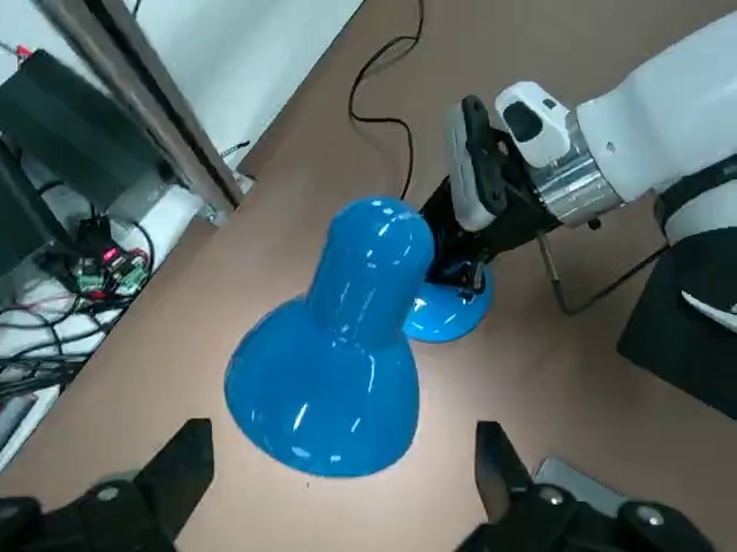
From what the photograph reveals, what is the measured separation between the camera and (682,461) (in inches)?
19.02

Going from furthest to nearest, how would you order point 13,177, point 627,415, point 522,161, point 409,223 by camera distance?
1. point 13,177
2. point 627,415
3. point 522,161
4. point 409,223

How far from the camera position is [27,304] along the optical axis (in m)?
0.551

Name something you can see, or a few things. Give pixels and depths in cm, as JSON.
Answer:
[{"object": "metal post", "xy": [151, 104], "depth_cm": 36.4}, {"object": "lampshade", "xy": [340, 368], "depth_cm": 21.3}]

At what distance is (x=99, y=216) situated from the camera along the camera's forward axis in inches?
22.69

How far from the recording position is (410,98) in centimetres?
61.3

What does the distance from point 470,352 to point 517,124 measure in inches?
10.58

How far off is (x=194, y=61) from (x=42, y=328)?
0.415m

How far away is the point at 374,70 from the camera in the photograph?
0.627m

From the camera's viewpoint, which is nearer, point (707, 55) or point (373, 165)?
point (707, 55)

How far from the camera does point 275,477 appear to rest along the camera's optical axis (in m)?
0.488

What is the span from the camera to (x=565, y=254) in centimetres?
55.0

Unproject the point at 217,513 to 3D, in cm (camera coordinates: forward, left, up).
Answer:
(47.9, 16.6, -25.0)

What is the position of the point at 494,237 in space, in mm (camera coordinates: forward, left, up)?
(394, -109, 40)

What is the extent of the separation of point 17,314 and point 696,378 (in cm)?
81.2

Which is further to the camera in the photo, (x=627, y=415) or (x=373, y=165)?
(x=373, y=165)

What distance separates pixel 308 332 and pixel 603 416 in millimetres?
423

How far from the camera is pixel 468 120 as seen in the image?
352 mm
